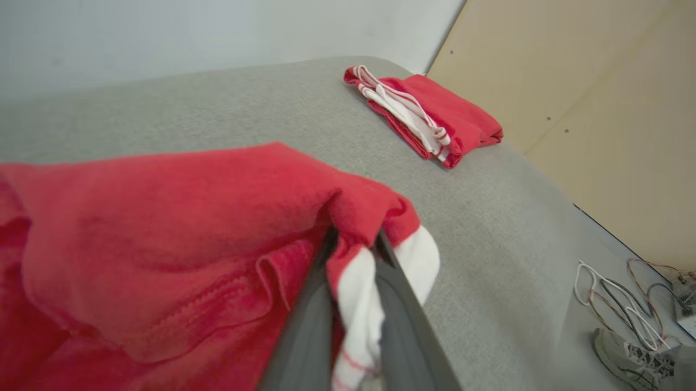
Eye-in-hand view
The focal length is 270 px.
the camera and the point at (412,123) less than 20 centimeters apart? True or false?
false
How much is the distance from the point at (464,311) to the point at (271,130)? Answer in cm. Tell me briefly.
The straight-line distance between the point at (464,311) and the point at (271,130) is 23.7 centimeters.
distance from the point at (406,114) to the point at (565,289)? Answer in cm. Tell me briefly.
The distance separating the point at (406,114) and the point at (565,289) is roughly 23.4 centimeters.
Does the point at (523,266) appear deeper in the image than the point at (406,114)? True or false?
false
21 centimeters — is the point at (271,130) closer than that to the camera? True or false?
false
